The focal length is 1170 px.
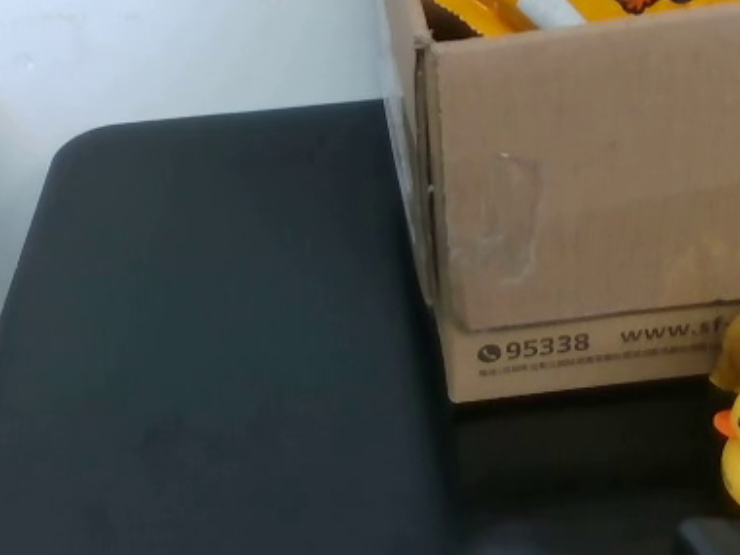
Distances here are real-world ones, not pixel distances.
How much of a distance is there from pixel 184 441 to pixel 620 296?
0.168m

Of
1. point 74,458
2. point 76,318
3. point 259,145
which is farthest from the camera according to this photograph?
point 259,145

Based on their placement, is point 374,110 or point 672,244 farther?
point 374,110

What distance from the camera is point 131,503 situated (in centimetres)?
41.5

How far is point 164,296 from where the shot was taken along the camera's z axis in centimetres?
51.5

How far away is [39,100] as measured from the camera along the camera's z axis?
2.168 ft

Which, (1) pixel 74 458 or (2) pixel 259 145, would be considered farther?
(2) pixel 259 145

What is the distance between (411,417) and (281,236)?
0.139 meters

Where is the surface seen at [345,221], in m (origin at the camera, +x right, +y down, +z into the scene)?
(-0.011, -0.026, 0.550)

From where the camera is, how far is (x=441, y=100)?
1.192 ft

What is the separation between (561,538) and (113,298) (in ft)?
0.760

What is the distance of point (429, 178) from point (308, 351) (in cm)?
11.5

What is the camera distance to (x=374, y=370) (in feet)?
1.516

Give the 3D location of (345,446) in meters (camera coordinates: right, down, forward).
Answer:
(-0.009, 0.062, 0.429)

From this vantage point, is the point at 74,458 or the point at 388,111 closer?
the point at 74,458

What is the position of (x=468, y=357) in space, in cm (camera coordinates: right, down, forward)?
(3.6, 2.9, 43.1)

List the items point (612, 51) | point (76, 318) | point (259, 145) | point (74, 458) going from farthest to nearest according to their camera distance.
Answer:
point (259, 145)
point (76, 318)
point (74, 458)
point (612, 51)

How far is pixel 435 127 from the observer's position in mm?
370

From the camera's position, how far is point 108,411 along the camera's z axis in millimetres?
456

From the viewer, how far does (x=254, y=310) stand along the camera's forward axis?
0.500 meters

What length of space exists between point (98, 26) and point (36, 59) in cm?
4.3

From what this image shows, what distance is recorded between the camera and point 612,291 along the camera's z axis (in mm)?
417

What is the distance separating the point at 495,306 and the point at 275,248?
0.150 metres
